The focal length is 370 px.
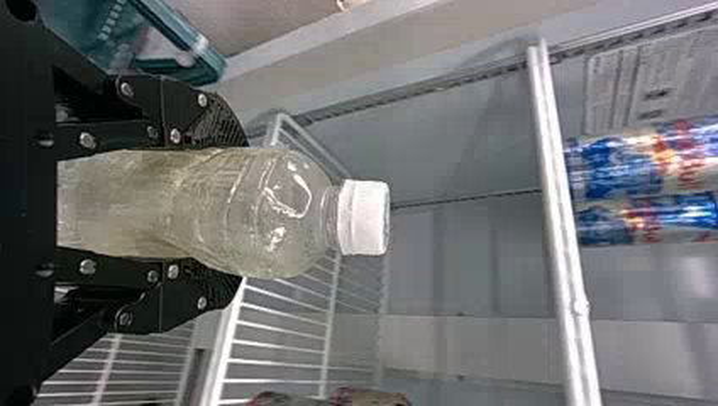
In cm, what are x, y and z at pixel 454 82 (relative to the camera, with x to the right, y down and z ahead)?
(9.2, -12.3, 37.7)

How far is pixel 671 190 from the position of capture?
260mm

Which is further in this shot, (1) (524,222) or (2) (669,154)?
(1) (524,222)

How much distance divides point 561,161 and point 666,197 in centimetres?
19.7

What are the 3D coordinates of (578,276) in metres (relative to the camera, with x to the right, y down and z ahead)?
(0.129, 0.045, 0.220)

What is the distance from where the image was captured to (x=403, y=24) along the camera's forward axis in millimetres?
321

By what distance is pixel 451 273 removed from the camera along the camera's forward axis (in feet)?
2.026

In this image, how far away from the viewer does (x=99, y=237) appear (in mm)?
151

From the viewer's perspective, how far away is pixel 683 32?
30.4cm

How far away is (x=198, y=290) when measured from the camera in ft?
0.505

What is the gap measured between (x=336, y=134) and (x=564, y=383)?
370mm

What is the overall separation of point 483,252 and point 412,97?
1.044ft

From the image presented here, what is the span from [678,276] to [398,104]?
43.3 cm

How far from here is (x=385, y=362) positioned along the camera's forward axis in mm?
594

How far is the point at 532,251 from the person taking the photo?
574mm

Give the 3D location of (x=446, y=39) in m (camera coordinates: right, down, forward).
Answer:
(0.074, -0.147, 0.332)

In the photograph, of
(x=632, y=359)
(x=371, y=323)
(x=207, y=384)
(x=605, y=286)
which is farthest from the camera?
(x=371, y=323)

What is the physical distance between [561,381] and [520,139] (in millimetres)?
319

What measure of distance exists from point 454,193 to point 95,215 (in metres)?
0.530

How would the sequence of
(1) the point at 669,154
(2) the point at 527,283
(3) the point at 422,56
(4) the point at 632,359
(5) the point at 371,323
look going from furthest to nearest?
(5) the point at 371,323, (2) the point at 527,283, (4) the point at 632,359, (3) the point at 422,56, (1) the point at 669,154

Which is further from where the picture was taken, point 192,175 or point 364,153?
point 364,153

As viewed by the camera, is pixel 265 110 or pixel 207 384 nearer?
pixel 207 384

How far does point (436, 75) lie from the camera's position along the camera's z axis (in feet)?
1.230
